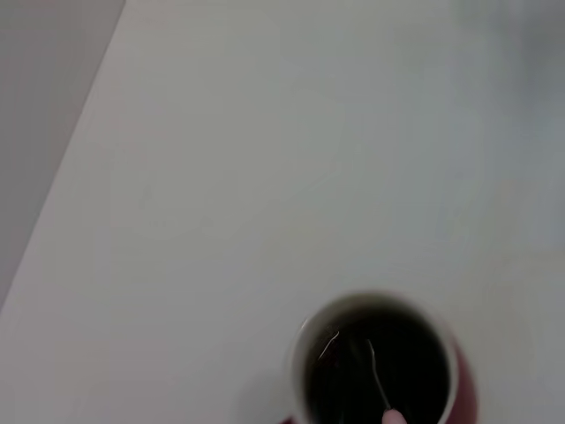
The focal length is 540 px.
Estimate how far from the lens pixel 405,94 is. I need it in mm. 437 mm.
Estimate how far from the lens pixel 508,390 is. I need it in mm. 319 mm.
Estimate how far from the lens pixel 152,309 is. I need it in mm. 430 mm.
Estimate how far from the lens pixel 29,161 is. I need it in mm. 505 mm.
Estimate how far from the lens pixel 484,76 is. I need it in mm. 419 mm.
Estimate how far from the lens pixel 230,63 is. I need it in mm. 525 mm.
